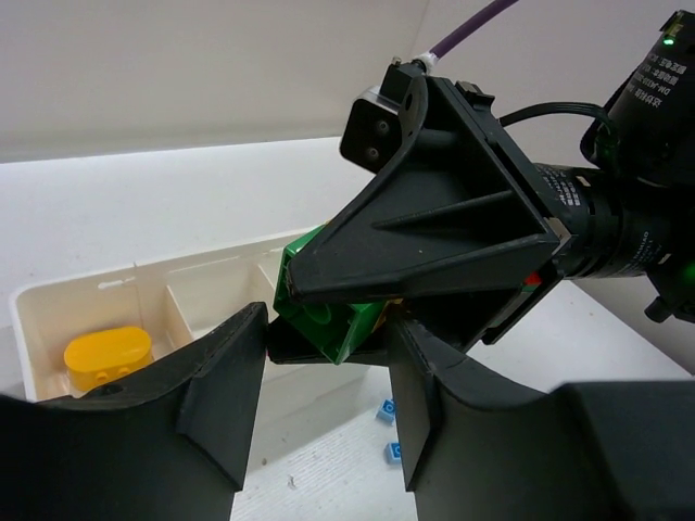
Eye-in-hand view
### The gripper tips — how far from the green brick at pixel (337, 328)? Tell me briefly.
Around 0.010 m, I'd say.

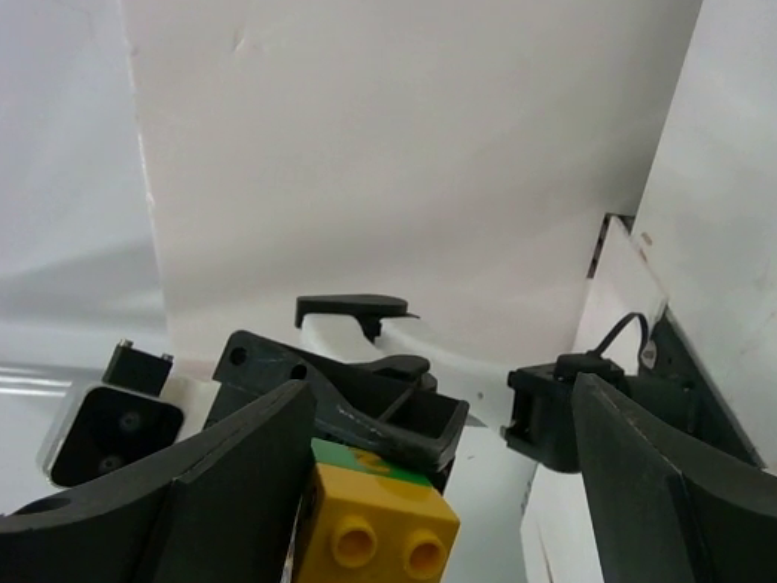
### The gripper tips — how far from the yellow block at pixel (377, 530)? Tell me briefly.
Around 0.042 m, I'd say.

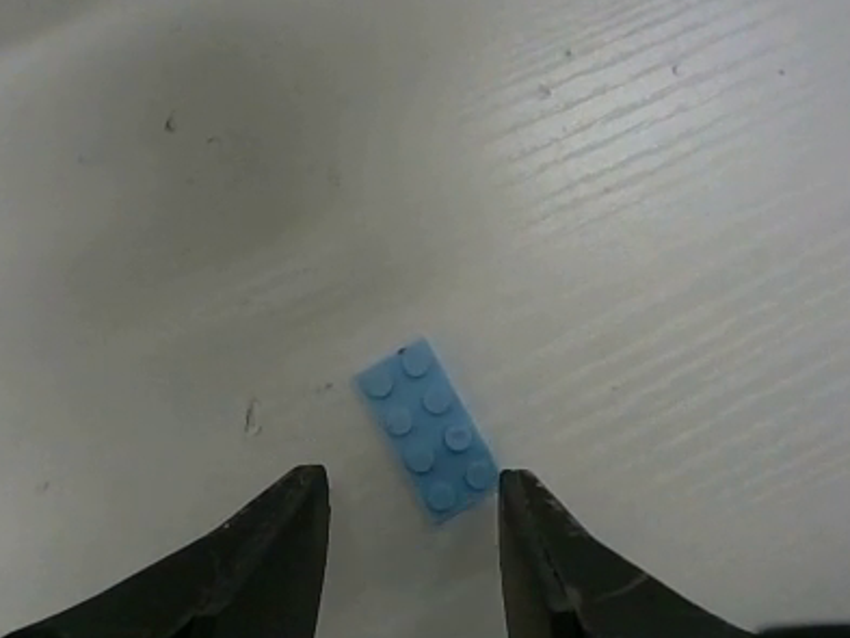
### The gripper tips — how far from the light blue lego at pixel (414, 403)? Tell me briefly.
Around 0.017 m, I'd say.

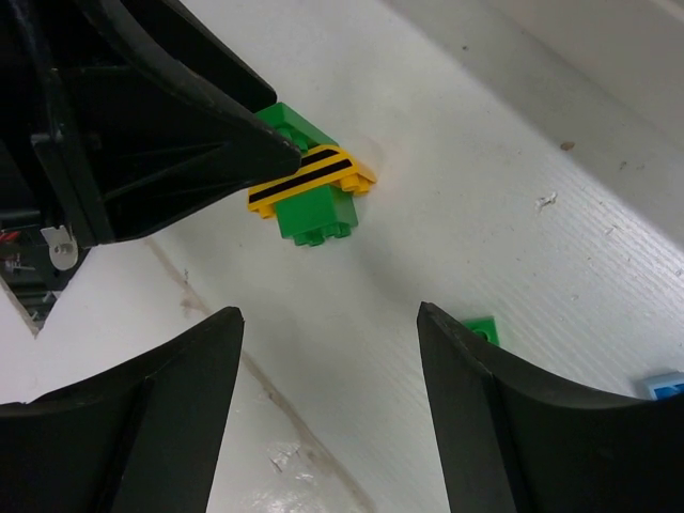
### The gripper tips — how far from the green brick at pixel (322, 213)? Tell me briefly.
Around 0.068 m, I'd say.

